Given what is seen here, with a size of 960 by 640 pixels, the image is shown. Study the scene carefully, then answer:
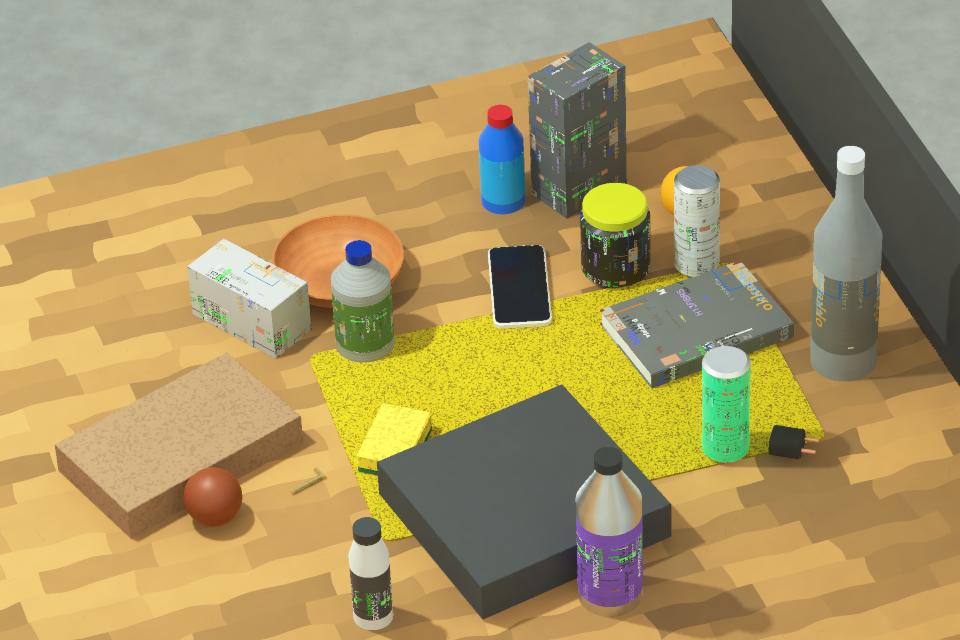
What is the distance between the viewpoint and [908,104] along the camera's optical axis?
6069 millimetres

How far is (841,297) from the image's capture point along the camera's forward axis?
13.766ft

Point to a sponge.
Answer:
(392,435)

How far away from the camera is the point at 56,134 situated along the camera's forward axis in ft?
19.976

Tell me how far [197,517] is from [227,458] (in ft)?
0.288

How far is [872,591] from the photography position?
402.5 cm

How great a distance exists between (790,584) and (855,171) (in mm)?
458

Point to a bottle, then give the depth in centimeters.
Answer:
[846, 278], 417.7 centimeters

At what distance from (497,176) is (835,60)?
1.404 ft

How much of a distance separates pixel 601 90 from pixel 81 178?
0.662 metres

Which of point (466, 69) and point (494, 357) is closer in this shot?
point (494, 357)

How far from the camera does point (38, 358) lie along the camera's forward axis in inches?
171.54

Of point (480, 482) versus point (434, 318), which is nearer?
point (480, 482)

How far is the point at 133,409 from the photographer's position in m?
4.223

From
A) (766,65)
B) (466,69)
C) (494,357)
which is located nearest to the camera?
(494,357)

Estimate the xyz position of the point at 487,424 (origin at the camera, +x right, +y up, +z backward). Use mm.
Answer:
(8, -116, -4168)

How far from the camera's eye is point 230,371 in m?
4.266

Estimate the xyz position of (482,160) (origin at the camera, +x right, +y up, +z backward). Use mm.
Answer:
(3, 191, -4486)

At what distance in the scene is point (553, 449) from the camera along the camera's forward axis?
4133 millimetres
